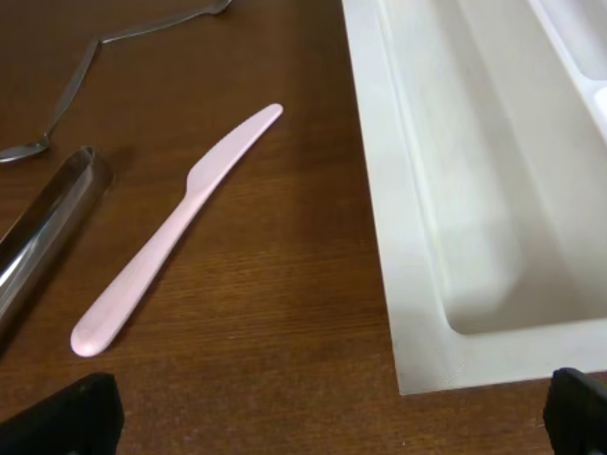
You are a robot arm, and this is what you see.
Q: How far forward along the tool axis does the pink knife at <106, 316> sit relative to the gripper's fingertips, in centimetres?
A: The pink knife at <106, 316>: 10.8 centimetres.
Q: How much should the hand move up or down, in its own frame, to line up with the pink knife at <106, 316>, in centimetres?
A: Move the gripper 5.9 centimetres down.
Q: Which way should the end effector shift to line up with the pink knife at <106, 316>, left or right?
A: Left, as far as I can tell.
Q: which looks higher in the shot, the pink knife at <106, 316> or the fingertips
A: The pink knife at <106, 316> is higher in the shot.
